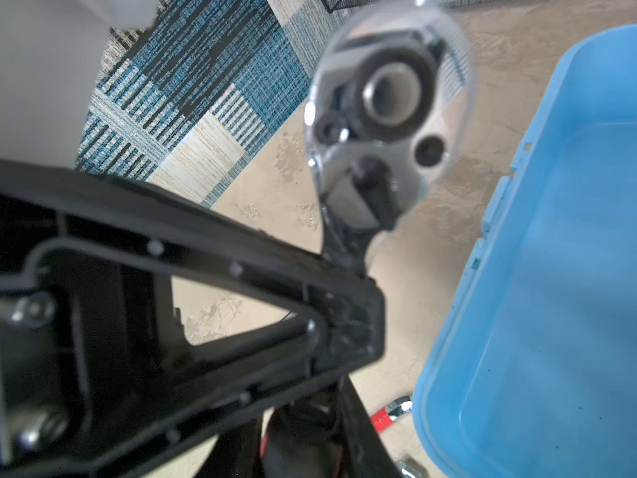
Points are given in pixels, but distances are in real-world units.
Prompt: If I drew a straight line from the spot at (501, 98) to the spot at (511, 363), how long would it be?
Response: 24.8 cm

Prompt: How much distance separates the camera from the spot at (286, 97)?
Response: 59.0 cm

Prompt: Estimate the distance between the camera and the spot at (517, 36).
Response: 32.8 cm

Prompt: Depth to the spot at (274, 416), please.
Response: 7.5 cm

